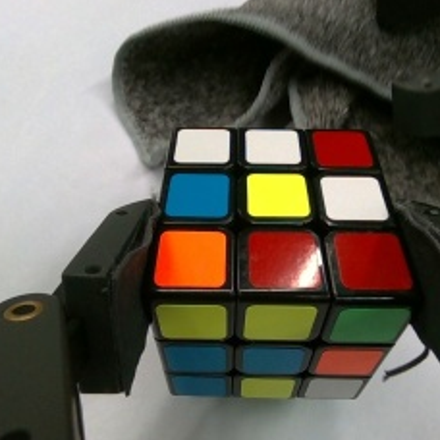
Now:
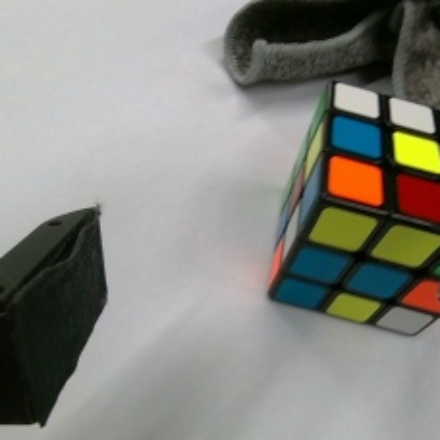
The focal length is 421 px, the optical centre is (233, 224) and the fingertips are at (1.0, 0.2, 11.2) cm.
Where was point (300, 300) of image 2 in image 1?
[205, 391]
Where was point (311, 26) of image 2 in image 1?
[217, 60]
